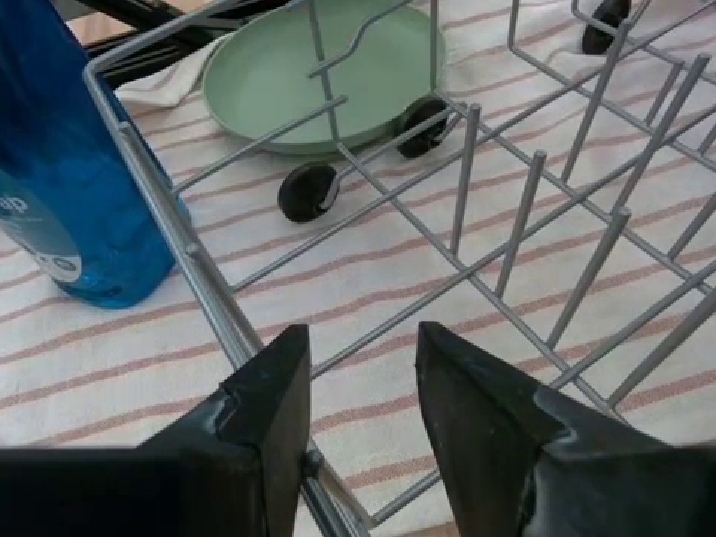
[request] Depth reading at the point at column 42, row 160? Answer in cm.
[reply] 22.1 cm.
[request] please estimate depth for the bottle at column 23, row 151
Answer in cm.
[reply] 21.3 cm.
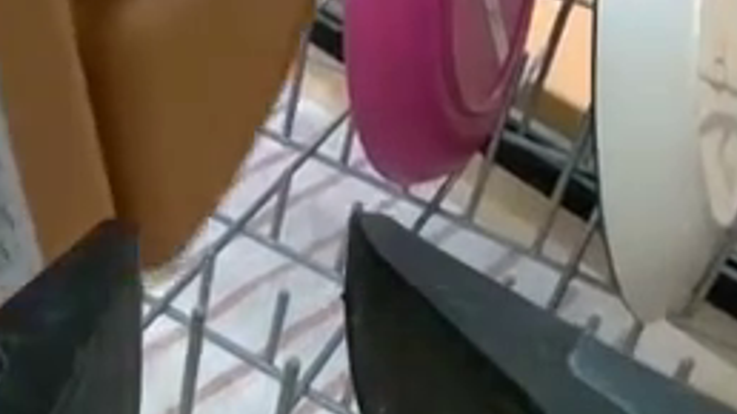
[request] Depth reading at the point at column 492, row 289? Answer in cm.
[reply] 8.9 cm.
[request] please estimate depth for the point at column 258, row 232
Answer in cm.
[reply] 47.0 cm.
